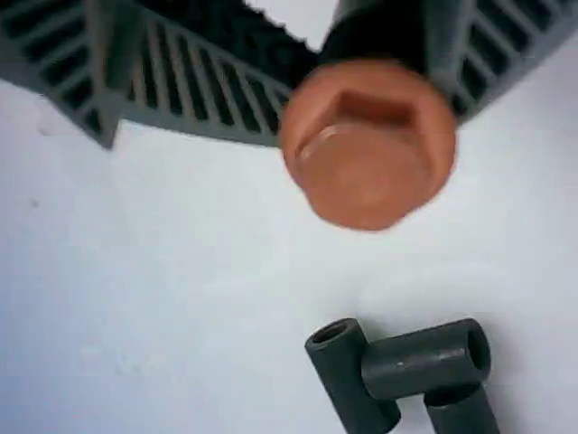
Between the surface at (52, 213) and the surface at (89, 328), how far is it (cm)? ~5.9 centimeters
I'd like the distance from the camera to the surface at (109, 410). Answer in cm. I'd say 17.5 centimeters.
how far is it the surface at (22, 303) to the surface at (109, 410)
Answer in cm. approx 6.1 centimeters
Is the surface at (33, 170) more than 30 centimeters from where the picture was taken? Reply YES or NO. NO.
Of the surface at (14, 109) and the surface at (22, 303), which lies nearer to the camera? The surface at (22, 303) sits closer.
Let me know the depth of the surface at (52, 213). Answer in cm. Somewhere near 19.8 centimeters.
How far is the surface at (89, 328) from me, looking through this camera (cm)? About 18.4 centimeters from the camera.
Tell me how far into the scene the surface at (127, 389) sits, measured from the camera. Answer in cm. Around 18.0 centimeters.
